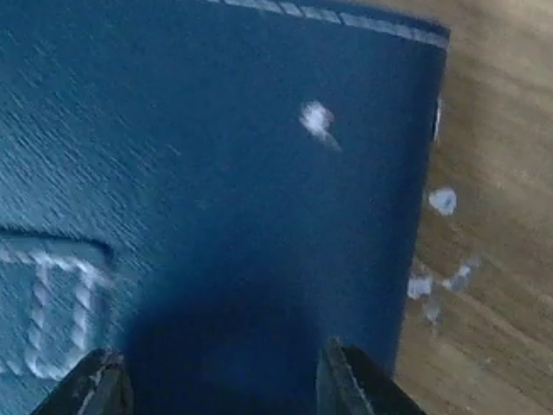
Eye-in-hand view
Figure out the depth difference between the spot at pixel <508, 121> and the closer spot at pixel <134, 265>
The gap is 22 mm.

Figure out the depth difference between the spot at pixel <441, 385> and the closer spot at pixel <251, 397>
The gap is 21 mm.

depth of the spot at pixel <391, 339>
The spot at pixel <391, 339> sits about 108 mm away.

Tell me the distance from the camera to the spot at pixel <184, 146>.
I'd say 94 mm.

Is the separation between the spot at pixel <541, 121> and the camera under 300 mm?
yes

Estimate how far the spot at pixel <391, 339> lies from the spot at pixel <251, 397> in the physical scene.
roughly 24 mm

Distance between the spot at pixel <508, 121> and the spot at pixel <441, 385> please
~47 mm

